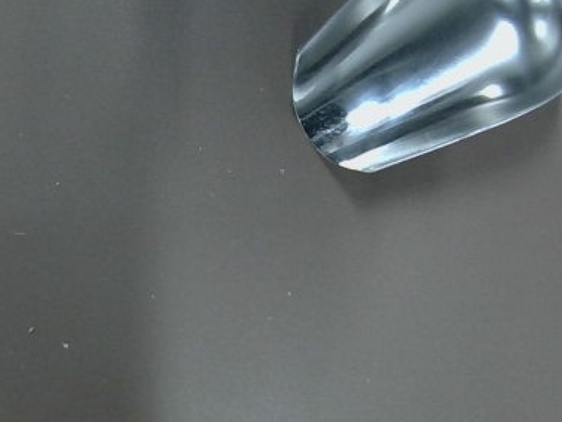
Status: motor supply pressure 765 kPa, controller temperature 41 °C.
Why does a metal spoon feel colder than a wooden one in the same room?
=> Metal conducts heat away from your hand faster than wood does.
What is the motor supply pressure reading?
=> 765 kPa
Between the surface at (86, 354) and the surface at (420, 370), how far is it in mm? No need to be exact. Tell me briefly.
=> The distance separating the surface at (420, 370) and the surface at (86, 354) is roughly 172 mm.
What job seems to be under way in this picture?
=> It may be a scooping task, but a single picture doesn't make that certain.
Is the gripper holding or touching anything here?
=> No gripper fingers are clearly visible, so I can't tell whether it is holding or touching anything.
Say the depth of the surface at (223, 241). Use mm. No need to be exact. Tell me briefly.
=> Looking through the camera, the surface at (223, 241) is about 351 mm away.
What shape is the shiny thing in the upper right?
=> Curved and hollow, like a trough
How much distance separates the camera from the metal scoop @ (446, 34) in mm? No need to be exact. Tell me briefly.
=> Looking through the camera, the metal scoop @ (446, 34) is about 331 mm away.
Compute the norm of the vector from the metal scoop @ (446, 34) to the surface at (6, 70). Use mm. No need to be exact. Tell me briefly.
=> The metal scoop @ (446, 34) and the surface at (6, 70) are 216 mm apart.
